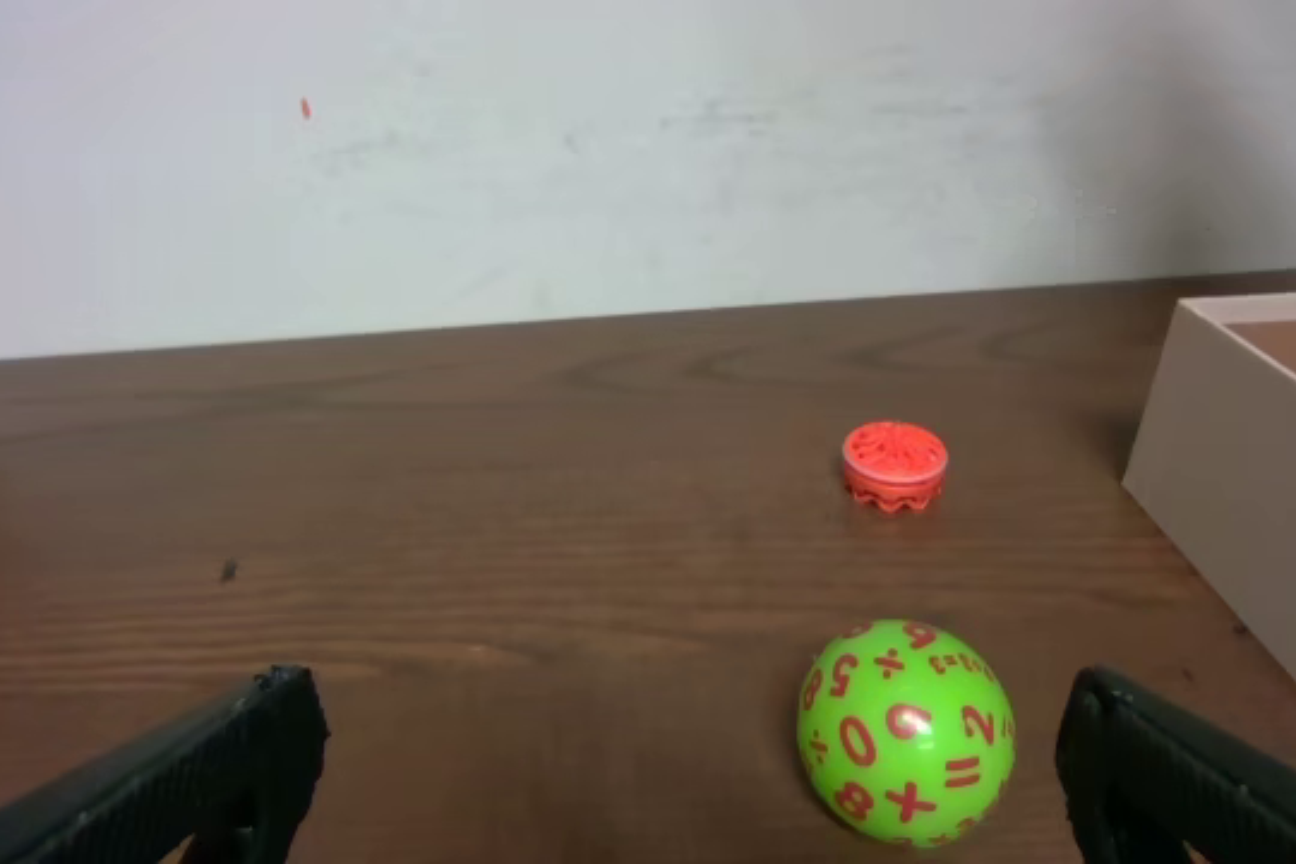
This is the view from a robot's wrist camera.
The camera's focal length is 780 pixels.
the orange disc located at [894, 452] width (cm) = 4.9
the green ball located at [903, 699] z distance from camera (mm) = 217
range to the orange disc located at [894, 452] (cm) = 39.1
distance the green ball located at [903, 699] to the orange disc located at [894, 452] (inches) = 7.5
